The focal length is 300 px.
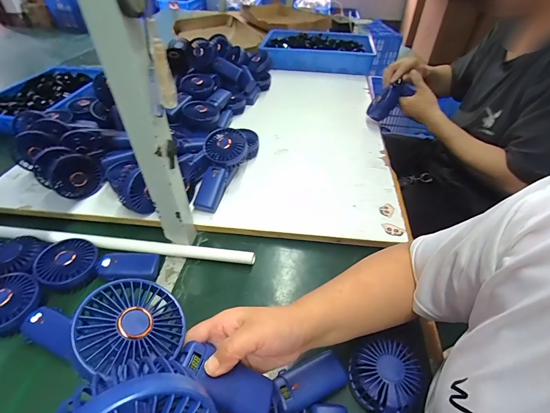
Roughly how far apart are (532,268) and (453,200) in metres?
0.653

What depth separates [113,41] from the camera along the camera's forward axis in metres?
0.298

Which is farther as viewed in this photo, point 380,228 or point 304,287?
point 380,228

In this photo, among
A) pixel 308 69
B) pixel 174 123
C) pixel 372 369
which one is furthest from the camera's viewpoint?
pixel 308 69

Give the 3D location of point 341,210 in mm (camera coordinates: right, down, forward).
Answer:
(131, 7, 585)

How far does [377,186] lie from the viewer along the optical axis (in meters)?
0.641

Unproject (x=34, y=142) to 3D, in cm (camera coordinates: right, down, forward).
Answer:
(-50.7, -13.5, 63.1)

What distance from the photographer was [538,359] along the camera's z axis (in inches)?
7.68

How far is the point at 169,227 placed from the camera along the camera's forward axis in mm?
491

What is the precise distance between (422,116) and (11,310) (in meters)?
0.900

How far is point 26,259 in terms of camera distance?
1.565 feet

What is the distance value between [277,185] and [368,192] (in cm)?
19.2

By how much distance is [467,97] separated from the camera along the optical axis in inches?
35.54

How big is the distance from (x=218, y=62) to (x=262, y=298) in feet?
2.224

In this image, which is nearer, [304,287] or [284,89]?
[304,287]

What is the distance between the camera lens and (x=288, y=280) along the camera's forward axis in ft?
1.616

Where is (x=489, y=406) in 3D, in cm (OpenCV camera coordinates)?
(15.1, 14.1, 21.0)

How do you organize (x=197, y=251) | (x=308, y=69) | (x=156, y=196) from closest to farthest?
(x=156, y=196), (x=197, y=251), (x=308, y=69)

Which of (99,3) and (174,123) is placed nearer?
(99,3)

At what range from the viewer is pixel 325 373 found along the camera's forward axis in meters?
0.374

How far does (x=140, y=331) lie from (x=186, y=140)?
1.579 ft

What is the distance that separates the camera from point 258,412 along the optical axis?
0.874 feet

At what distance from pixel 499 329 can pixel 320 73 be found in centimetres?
106.1
